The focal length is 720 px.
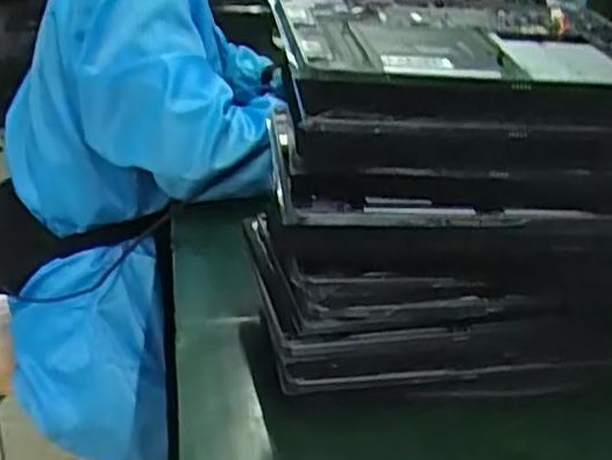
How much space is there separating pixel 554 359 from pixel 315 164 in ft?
0.761

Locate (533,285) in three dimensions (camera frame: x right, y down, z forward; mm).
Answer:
(154, 38, 487)

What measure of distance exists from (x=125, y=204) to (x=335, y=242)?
0.495 m

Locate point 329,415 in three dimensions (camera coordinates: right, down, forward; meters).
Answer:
(0.017, 0.129, 0.498)

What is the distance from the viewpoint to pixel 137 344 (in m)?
0.927

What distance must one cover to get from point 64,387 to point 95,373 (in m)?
0.061

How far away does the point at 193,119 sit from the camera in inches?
32.24

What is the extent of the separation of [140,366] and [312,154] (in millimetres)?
595

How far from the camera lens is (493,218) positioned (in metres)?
0.460

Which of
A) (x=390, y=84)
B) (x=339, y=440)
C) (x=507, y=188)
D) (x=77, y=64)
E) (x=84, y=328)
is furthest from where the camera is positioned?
(x=84, y=328)

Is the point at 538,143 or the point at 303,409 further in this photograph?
the point at 303,409

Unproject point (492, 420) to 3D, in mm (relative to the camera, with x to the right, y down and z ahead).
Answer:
(133, 136, 510)

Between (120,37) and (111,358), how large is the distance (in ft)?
1.371

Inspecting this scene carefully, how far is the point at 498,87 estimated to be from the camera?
0.414 m

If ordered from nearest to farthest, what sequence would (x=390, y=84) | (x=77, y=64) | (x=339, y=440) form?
1. (x=390, y=84)
2. (x=339, y=440)
3. (x=77, y=64)

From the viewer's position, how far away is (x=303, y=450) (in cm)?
49.9

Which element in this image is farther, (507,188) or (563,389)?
(563,389)

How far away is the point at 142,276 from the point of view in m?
0.930

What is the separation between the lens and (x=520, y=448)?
50.5 cm

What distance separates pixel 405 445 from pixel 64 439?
0.571 m

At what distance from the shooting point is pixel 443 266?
47.6 cm

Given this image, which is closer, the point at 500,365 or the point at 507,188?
the point at 507,188

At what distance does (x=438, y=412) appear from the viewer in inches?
20.06
